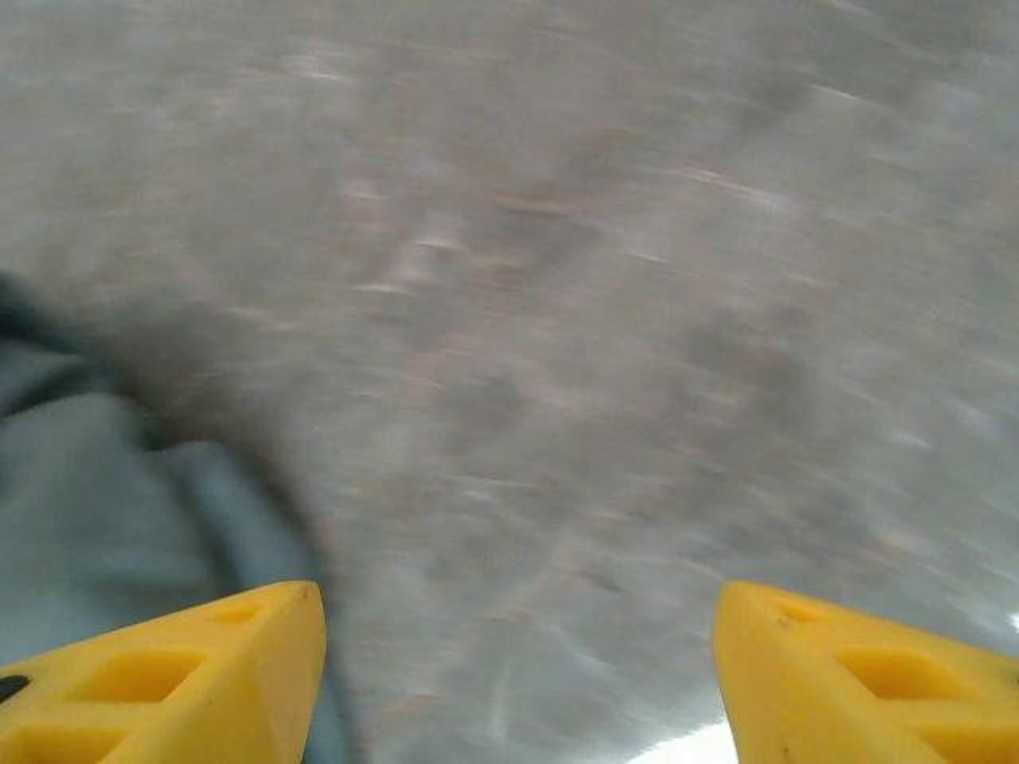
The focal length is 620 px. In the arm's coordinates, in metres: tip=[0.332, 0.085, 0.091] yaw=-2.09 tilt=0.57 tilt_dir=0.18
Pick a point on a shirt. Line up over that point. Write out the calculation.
Shirt: at (96, 494)
Spot straight below the gripper: (625, 505)
Gap right in the image ~ -0.130 m
Gap up in the image ~ 0.002 m
Image right, in the arm's axes = (cos(yaw), sin(yaw)) = (cos(-2.09), sin(-2.09)) = (-0.496, -0.868)
Image up, in the arm's axes = (-sin(yaw), cos(yaw)) = (0.868, -0.496)
Move = gap right * image right + gap up * image up = -0.130 * (-0.496, -0.868) + 0.002 * (0.868, -0.496) = (0.066, 0.112) m
New position = tip + move = (0.332, 0.085) + (0.066, 0.112) = (0.398, 0.197) m
Length of the move = sqrt(0.066**2 + 0.112**2) = 0.130 m
Lined up before the move (within 0.02 m)? 0.130 >= 0.02, so no
